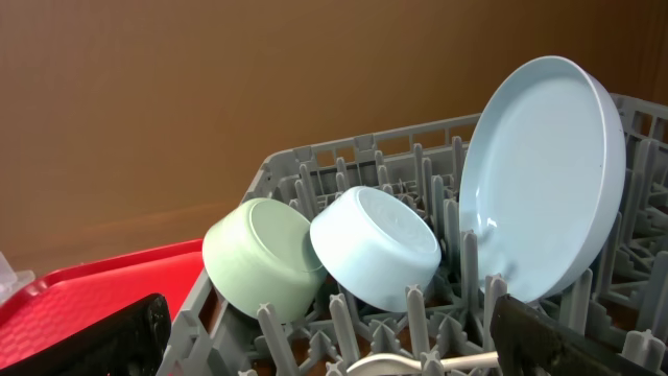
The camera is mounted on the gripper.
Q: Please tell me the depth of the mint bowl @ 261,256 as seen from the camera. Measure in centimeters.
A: Roughly 26.4 cm from the viewpoint.
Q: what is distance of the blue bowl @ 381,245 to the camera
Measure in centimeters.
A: The camera is 25.5 cm from the blue bowl @ 381,245.
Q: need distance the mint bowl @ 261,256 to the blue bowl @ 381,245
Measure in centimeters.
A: My estimate is 9.3 cm.
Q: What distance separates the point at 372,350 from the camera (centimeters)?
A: The camera is 27.6 cm from the point at 372,350.
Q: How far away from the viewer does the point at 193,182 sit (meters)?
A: Looks like 0.648 m.
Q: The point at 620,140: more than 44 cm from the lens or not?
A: no
